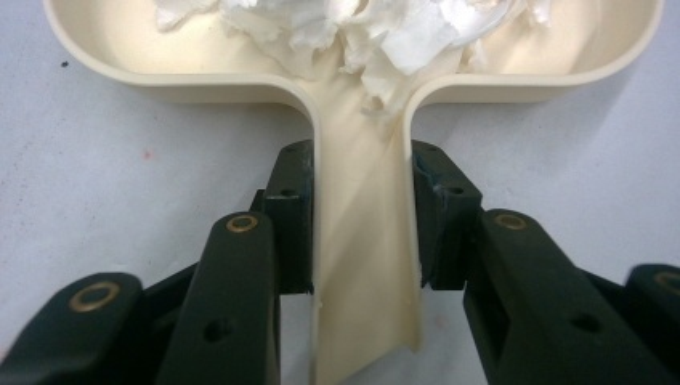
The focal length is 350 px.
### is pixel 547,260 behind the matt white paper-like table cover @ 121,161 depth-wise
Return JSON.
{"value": false}

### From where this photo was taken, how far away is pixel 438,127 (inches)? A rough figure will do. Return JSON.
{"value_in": 5}

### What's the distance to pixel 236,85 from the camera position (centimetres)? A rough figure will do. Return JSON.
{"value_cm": 9}

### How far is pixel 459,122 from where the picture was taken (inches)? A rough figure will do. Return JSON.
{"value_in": 5}

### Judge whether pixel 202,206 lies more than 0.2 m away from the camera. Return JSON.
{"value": false}

